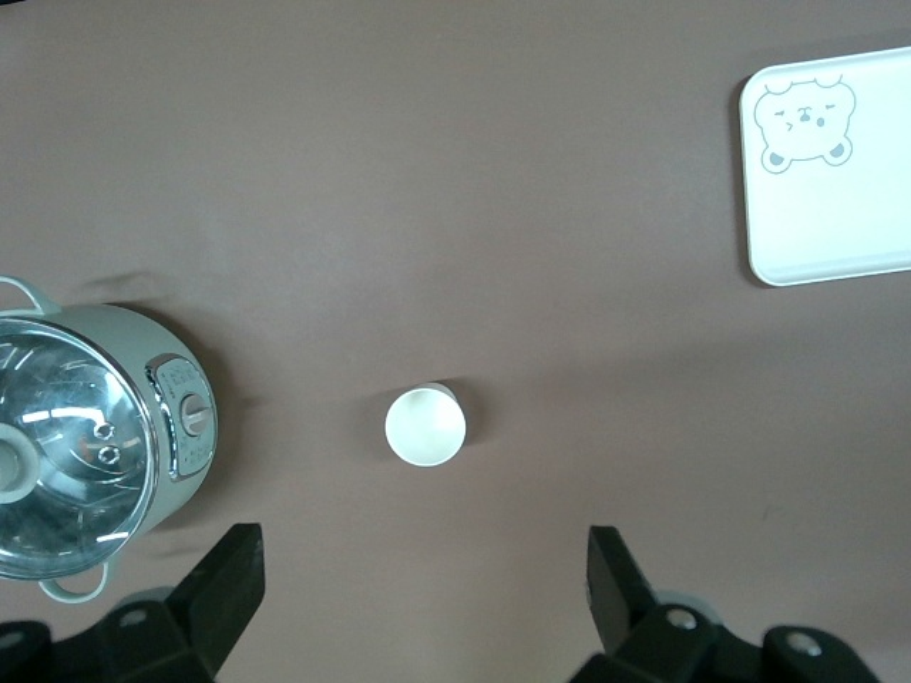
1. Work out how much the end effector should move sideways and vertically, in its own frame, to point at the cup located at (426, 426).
Go 0.9 in left and 1.9 in down.
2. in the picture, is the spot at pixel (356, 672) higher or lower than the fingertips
The spot at pixel (356, 672) is lower in the picture.
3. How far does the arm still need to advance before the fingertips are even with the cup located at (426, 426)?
14.9 in from the fingertips.
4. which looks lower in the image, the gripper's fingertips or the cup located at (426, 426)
In the image, the gripper's fingertips appear lower than the cup located at (426, 426).
